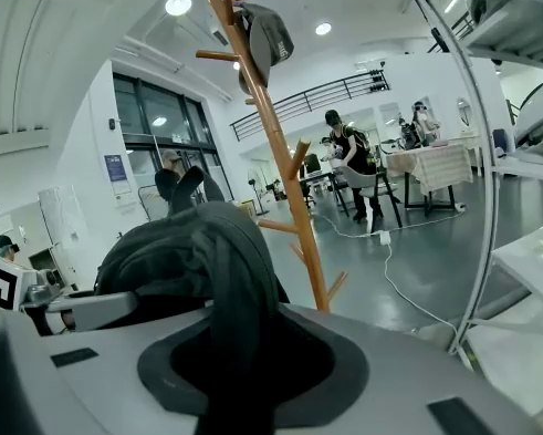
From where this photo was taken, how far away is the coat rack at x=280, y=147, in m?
Roughly 0.30 m.
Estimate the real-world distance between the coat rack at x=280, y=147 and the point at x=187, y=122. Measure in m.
It comes to 5.20 m.
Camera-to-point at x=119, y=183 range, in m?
It's 1.95 m away.
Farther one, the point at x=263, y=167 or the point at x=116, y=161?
The point at x=263, y=167, it's more distant.
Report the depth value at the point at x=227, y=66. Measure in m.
4.01 m.
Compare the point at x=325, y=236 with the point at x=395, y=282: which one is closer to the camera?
The point at x=395, y=282 is closer to the camera.
